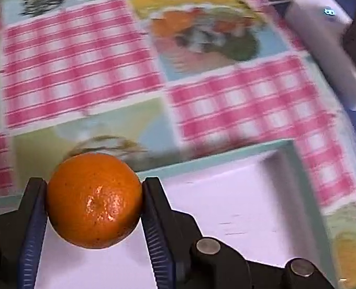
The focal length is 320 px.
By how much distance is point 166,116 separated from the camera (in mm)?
228

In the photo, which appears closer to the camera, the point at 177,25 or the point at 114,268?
the point at 114,268

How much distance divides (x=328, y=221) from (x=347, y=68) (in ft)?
0.401

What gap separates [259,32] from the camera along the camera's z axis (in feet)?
0.875

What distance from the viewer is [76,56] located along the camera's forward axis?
245mm

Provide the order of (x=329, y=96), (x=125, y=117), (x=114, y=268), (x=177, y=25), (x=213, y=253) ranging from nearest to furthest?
1. (x=213, y=253)
2. (x=114, y=268)
3. (x=125, y=117)
4. (x=329, y=96)
5. (x=177, y=25)

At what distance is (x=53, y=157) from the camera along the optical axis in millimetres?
210

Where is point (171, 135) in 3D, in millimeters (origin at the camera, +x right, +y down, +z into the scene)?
(-5, -6, 225)

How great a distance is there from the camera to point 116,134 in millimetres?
220

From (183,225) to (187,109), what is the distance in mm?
144

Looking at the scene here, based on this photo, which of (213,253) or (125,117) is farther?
(125,117)

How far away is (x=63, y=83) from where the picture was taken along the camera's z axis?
0.233 metres

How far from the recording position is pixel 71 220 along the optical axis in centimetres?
10.3

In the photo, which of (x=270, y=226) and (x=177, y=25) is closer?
(x=270, y=226)

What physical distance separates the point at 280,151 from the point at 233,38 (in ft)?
0.350

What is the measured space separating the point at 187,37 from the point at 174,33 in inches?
0.47

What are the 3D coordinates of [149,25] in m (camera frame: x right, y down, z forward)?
(-0.022, -0.104, 0.268)

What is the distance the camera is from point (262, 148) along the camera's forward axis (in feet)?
0.669

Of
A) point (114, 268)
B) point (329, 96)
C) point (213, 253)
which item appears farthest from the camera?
point (329, 96)

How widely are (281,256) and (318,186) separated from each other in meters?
0.058

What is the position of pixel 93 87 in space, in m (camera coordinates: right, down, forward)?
(-0.062, -0.042, 0.232)

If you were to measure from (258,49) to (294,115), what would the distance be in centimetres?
6.3

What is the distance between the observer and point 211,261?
0.080m
